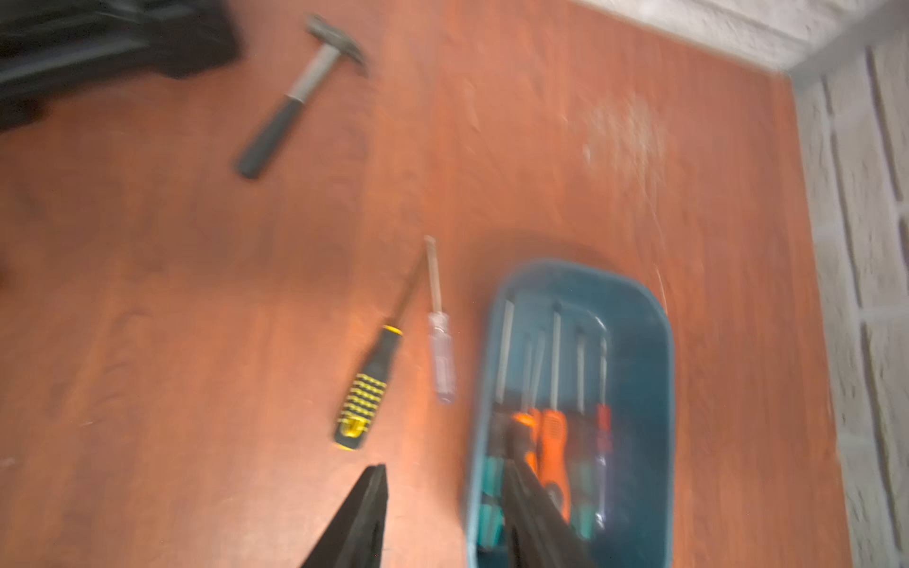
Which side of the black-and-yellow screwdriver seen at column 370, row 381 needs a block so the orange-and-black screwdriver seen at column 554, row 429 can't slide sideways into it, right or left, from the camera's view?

right

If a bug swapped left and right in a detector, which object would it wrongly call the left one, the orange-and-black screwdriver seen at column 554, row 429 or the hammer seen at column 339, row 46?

the orange-and-black screwdriver

